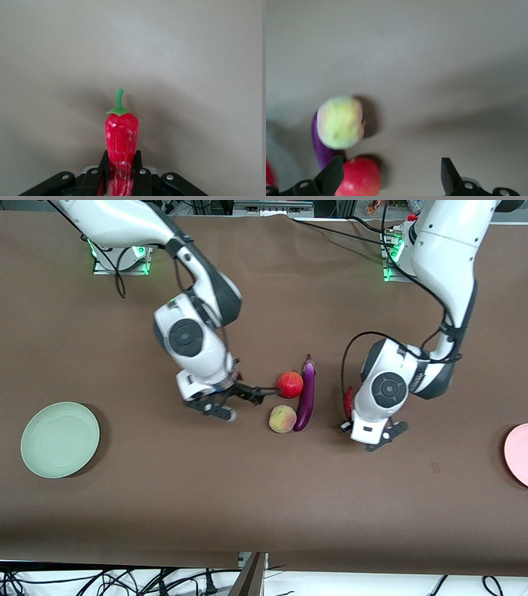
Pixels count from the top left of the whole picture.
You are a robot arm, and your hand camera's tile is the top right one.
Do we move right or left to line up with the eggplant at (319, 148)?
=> Left
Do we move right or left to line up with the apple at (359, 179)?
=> Left
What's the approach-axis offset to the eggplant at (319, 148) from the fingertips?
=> 12 cm
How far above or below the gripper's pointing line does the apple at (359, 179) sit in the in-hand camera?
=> 7 cm down
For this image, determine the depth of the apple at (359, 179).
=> 25 cm
